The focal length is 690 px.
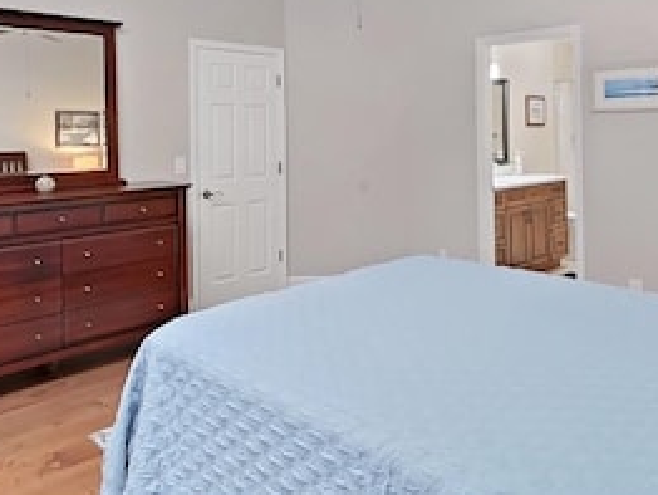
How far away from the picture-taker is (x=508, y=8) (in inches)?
165

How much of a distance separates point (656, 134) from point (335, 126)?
237 cm

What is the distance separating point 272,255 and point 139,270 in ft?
4.74

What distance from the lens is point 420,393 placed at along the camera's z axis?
1.74m

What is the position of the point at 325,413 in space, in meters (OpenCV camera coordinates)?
(0.00, 0.36, 1.69)

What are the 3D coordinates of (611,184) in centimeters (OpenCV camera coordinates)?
(165, -39, 392)

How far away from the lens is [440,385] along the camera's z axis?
5.85 feet

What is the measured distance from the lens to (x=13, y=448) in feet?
10.6

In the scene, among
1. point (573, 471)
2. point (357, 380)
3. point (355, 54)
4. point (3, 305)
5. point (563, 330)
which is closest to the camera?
point (573, 471)

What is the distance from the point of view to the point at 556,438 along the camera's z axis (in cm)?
149

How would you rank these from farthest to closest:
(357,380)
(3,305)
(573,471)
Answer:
(3,305), (357,380), (573,471)

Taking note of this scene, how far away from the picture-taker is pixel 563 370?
1.84 m

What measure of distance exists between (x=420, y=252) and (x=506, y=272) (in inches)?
84.7

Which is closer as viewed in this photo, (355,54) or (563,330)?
(563,330)

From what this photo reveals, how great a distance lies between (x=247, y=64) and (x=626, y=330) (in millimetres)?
3643

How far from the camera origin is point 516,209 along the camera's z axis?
5.47 m

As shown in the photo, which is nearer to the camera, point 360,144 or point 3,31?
point 3,31

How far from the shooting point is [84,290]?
397 centimetres

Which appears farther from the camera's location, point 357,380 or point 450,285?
point 450,285

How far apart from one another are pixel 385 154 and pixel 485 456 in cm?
379

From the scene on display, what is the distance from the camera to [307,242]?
548cm

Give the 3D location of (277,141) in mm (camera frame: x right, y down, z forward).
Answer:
(-383, -857, 5313)

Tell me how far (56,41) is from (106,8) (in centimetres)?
39
